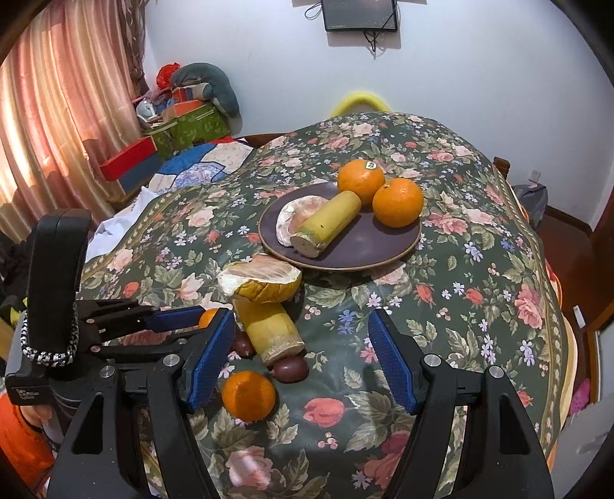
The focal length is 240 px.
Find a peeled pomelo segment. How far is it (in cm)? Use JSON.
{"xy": [265, 279], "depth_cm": 16.7}
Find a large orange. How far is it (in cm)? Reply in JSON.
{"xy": [248, 395], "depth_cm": 13.2}
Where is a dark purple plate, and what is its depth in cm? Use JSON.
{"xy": [365, 245], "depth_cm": 25.2}
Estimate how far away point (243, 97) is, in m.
1.38
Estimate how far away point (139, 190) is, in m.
0.89
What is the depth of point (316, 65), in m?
1.08
